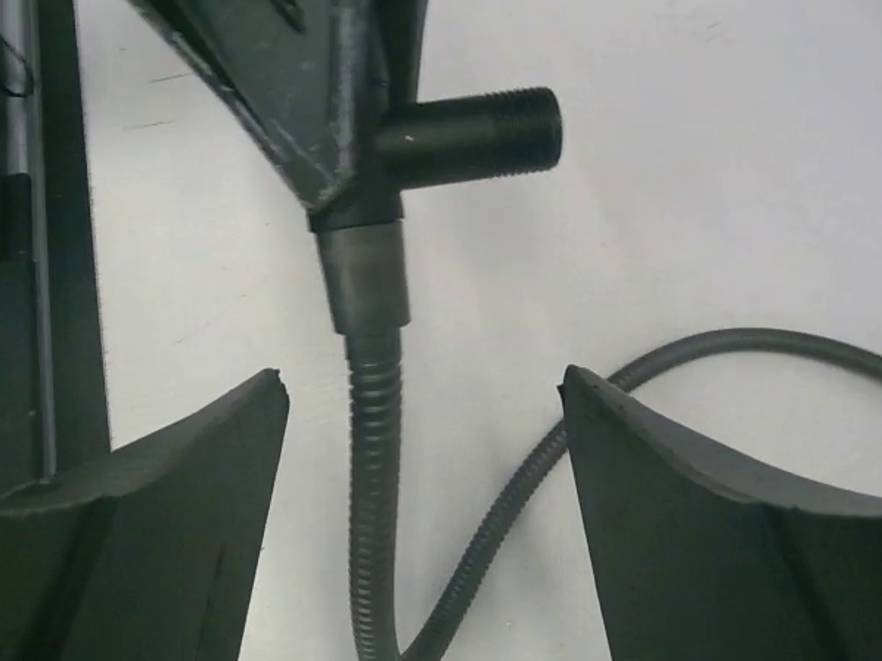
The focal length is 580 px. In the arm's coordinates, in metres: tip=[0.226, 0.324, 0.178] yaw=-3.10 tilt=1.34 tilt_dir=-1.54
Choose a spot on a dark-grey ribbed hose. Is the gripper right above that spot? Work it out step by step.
Dark-grey ribbed hose: pixel (375, 440)
Going straight down, the gripper lands at: (414, 487)
Offset right in the image ~ -0.013 m
Offset up in the image ~ -0.014 m (measured in the arm's xy plane; from this camera angle, the point appears above the landing spot)
Image right, in the arm's axes = (cos(yaw), sin(yaw)) = (cos(-3.10), sin(-3.10)) = (-0.999, -0.042)
Image up, in the arm's axes = (-sin(yaw), cos(yaw)) = (0.042, -0.999)
Move = offset right * image right + offset up * image up = -0.013 * (-0.999, -0.042) + (-0.014) * (0.042, -0.999) = (0.012, 0.015) m
Goal = tip + move = (0.226, 0.324) + (0.012, 0.015) = (0.238, 0.339) m
Distance to move = sqrt(0.012**2 + 0.015**2) = 0.019 m
Lined up (within 0.02 m)? 0.019 < 0.02, so yes
